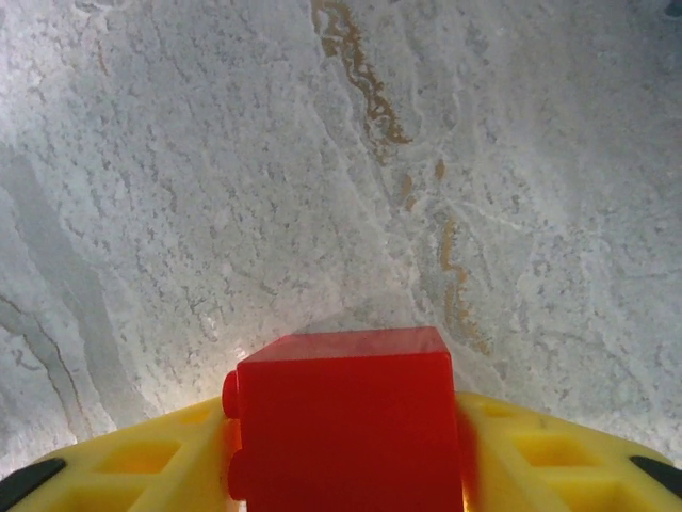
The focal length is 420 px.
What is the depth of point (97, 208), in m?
0.115
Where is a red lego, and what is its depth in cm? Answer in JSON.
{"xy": [344, 413], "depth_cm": 7.4}
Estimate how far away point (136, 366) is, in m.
0.112
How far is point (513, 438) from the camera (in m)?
0.069
